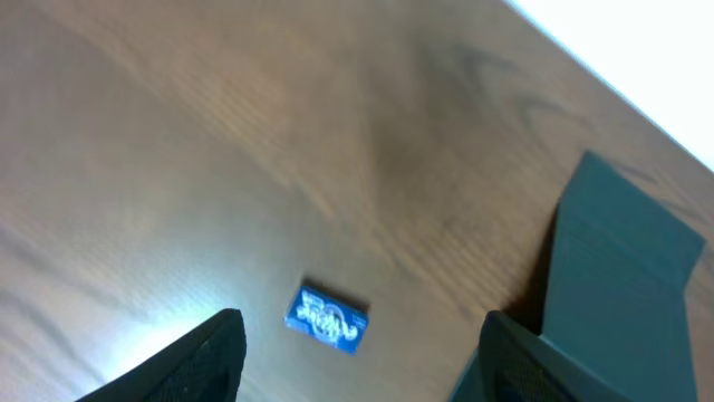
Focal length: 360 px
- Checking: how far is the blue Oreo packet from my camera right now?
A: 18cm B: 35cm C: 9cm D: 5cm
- B: 35cm
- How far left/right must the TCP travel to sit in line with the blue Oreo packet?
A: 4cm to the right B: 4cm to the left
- B: 4cm to the left
